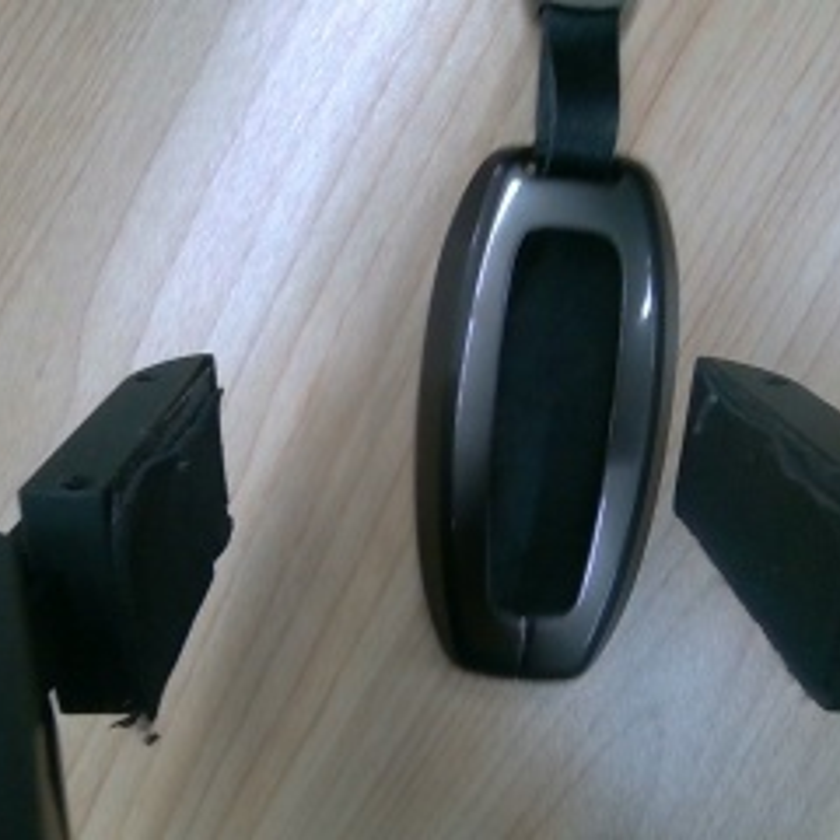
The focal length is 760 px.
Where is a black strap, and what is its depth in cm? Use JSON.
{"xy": [579, 54], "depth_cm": 13.3}
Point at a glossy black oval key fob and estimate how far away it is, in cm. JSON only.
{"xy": [547, 365], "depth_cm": 12.8}
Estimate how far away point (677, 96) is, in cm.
13.8
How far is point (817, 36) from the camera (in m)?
0.138
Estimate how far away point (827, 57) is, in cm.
13.8
